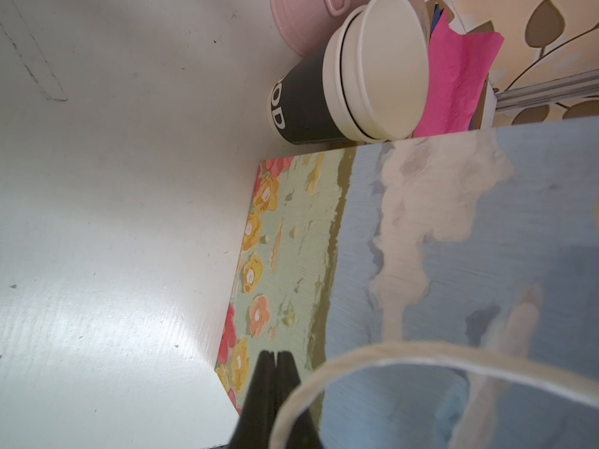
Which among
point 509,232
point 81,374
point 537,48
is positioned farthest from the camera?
point 537,48

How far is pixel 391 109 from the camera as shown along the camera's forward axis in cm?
18.5

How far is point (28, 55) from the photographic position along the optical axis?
143 mm

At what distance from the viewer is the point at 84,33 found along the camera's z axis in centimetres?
16.0

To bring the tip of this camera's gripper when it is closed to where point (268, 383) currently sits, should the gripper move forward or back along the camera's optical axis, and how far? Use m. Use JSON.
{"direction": "back", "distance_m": 0.020}

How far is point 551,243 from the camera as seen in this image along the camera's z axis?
0.303 feet

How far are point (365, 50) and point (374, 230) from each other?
0.108 metres

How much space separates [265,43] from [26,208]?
239mm

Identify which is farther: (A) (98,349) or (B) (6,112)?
(A) (98,349)

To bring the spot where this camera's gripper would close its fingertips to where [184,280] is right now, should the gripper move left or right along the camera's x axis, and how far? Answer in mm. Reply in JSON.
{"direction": "left", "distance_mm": 97}

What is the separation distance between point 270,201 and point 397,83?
5.05 inches

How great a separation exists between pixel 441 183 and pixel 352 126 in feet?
0.289

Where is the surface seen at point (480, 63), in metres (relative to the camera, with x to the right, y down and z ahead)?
(0.255, -0.215, 0.382)

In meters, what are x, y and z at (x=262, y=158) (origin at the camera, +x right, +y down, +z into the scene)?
(-0.040, -0.064, 0.260)

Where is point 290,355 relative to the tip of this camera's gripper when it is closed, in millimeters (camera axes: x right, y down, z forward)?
(5, -6, -5)

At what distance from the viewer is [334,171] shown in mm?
172

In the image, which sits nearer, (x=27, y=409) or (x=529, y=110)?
(x=27, y=409)

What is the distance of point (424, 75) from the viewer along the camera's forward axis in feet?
0.673

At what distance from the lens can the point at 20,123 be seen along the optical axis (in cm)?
14.3

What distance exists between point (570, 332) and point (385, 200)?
0.255ft

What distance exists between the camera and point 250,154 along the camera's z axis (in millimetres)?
250

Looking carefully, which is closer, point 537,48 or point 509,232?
point 509,232

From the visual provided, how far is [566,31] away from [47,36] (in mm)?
812

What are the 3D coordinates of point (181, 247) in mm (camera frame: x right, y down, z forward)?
(-107, 19, 215)

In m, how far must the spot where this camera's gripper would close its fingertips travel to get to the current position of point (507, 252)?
0.093

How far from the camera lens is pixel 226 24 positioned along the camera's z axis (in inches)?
8.73

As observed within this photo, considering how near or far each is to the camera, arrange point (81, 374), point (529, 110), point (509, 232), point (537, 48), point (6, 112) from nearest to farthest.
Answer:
1. point (509, 232)
2. point (6, 112)
3. point (81, 374)
4. point (537, 48)
5. point (529, 110)
